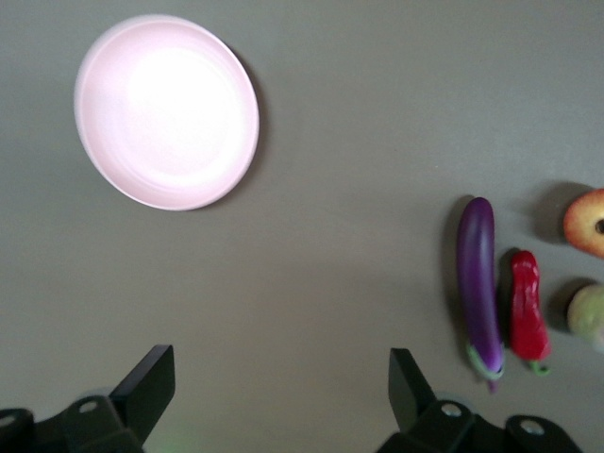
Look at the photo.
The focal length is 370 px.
To slip past the eggplant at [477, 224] without contact, should the gripper travel along the left or right part of the frame?
=> Left
Splitting the photo down the middle, which half would be safe to throw away if the pink plate at [166, 106] is needed, right or left?
=> Right
To get the eggplant out of the picture by the longest sideways route, do I slide it left or right?
=> Left
To crop the chili pepper at [529, 340] out of the photo while keeping the eggplant, which edge should you trim from: top or bottom?
=> Bottom
Turn the image a quarter turn counterclockwise. Which of the chili pepper at [529, 340] or the eggplant would then be further left?
=> The eggplant
